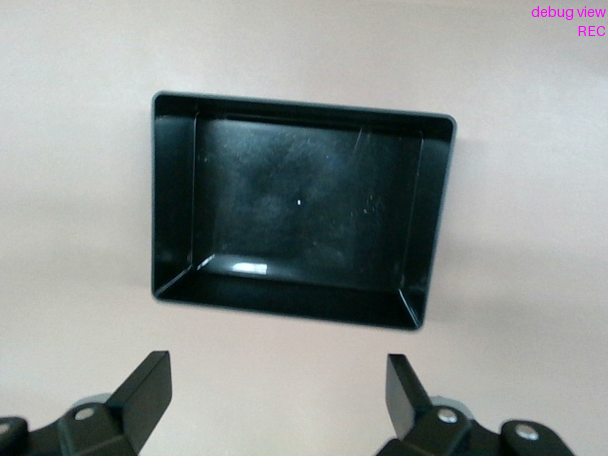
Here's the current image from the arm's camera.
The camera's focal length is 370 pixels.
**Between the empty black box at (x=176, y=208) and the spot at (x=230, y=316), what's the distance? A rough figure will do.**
That's roughly 18 centimeters.

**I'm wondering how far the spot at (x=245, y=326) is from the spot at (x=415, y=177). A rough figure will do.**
Looks like 33 centimeters.

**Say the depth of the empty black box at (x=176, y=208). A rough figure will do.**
Its depth is about 48 centimeters.

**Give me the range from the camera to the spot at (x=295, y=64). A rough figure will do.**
Approximately 47 centimeters.

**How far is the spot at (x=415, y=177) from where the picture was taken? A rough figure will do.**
Around 49 centimeters.

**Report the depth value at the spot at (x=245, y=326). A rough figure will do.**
Close to 55 centimeters.

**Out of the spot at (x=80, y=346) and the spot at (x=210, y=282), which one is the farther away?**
Probably the spot at (x=80, y=346).

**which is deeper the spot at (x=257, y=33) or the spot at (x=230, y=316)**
The spot at (x=230, y=316) is the more distant one.

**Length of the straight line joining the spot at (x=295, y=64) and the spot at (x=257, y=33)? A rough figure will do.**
It comes to 6 centimeters.

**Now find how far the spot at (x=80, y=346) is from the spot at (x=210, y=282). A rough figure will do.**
I'd say 26 centimeters.

